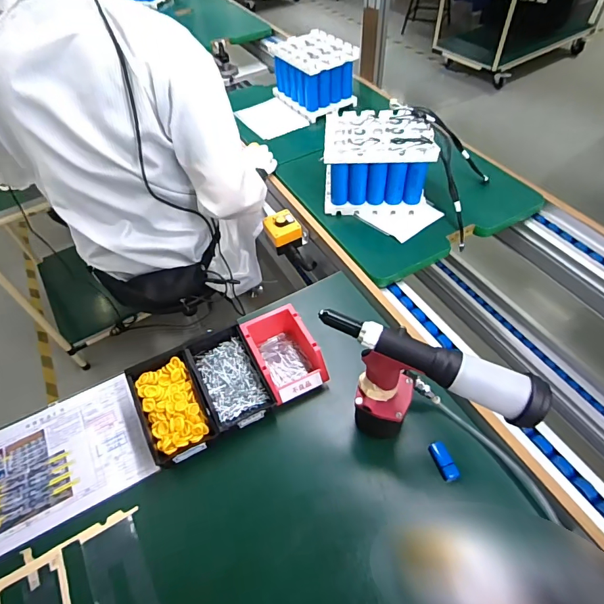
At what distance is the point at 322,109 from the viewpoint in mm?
1234

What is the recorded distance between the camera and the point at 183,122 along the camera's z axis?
0.707 m

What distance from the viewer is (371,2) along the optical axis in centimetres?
122.1

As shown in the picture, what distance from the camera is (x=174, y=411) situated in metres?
0.647

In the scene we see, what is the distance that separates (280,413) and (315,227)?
1.491 feet

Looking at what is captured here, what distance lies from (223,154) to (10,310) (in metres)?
2.066

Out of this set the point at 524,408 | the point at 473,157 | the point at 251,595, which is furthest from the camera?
the point at 473,157

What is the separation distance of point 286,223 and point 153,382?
474 millimetres

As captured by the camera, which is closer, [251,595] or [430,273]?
[251,595]

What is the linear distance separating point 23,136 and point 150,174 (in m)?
0.229

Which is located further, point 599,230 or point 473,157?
point 473,157

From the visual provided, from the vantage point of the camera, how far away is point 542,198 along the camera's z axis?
3.104ft

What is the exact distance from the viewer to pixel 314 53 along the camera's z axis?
3.904 ft

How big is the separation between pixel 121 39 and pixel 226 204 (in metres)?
0.305

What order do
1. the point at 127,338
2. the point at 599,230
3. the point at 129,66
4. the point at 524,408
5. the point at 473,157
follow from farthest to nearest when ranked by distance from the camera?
the point at 127,338
the point at 473,157
the point at 599,230
the point at 129,66
the point at 524,408

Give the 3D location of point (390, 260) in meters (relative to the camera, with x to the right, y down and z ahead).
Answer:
(0.216, -0.101, 0.977)

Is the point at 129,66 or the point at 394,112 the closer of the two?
the point at 129,66

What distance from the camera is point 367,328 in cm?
50.0

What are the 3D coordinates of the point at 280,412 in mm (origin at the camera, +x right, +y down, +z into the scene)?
(-37, 197, 701)

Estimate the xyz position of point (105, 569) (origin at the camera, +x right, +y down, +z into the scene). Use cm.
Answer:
(-28.1, 38.3, 55.6)

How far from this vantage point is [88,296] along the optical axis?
159.3 cm

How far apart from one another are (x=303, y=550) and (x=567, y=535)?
36.8 centimetres

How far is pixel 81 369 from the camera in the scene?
1.651 metres
